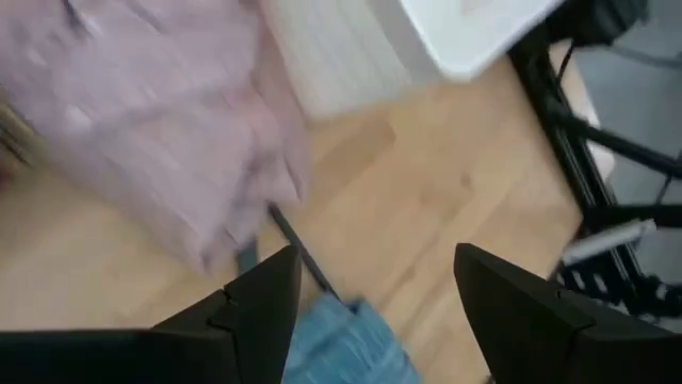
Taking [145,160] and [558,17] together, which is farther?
[558,17]

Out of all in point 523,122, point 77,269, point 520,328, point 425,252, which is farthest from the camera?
point 523,122

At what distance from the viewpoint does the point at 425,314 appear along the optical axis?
18.30 inches

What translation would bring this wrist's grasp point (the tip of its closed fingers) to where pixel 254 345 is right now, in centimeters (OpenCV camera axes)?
(-2.8, 1.1, -4.1)

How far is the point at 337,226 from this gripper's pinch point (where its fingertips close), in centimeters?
29.4

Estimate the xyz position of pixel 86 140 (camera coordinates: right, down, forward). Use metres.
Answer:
(-0.170, -0.037, 0.226)

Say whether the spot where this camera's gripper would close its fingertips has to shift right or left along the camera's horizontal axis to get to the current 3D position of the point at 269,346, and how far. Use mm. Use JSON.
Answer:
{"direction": "left", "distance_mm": 27}

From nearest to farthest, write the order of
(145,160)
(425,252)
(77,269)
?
(145,160), (77,269), (425,252)

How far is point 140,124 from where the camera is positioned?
0.743 feet

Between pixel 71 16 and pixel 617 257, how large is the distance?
3.016 ft

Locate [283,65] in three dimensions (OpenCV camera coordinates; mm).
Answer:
(-55, -120, 317)

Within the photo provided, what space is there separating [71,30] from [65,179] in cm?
12.2

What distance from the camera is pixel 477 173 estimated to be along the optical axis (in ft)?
1.722

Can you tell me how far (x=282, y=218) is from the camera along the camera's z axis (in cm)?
36.7

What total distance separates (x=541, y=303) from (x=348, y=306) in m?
0.327

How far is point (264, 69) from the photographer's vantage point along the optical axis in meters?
0.281

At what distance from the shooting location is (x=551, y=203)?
2.034 feet

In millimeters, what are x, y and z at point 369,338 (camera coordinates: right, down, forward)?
(26, 147, 354)

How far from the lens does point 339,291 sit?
401 millimetres

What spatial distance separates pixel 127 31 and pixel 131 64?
2.1 centimetres

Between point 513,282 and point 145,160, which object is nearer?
point 513,282

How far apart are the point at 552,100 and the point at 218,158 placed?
0.588 m

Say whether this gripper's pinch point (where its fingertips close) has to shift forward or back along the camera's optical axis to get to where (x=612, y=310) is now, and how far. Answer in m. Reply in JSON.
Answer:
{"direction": "back", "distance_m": 0.046}

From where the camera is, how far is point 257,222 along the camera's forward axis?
0.316 m

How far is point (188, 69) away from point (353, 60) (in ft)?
0.370

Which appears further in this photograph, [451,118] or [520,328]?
[451,118]

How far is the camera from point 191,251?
0.243 meters
